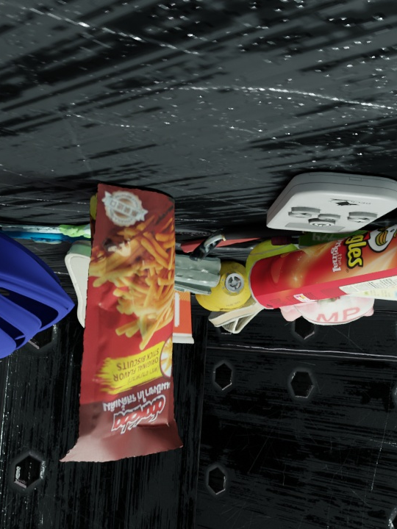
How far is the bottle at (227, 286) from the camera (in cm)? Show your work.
Edge pixels: (196, 294), (251, 294)
Actual size across the line of sight ≈ 8.3 cm
Apparent size = 251 - 196 = 55 px
Focal length ≈ 670 px
Distance = focal length × actual size / apparent size = 670 × 8.3 / 55 = 101.1 cm
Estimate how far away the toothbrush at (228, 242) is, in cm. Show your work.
Edge pixels: (182, 250), (266, 237)
Actual size across the line of sight ≈ 9.2 cm
Apparent size = √((266 - 182)² + (250 - 237)²) = 85 px
Distance = focal length × actual size / apparent size = 670 × 9.2 / 85 = 72.5 cm
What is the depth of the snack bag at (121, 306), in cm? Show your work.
Edge pixels: (154, 190), (121, 459)
Actual size across the line of sight ≈ 21.7 cm
Apparent size = √((154 - 121)² + (459 - 190)²) = 271 px
Distance = focal length × actual size / apparent size = 670 × 21.7 / 271 = 53.6 cm
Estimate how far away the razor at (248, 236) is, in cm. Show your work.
Edge pixels: (183, 251), (301, 232)
Actual size across the line of sight ≈ 11.7 cm
Apparent size = √((301 - 183)² + (251 - 232)²) = 120 px
Distance = focal length × actual size / apparent size = 670 × 11.7 / 120 = 65.3 cm
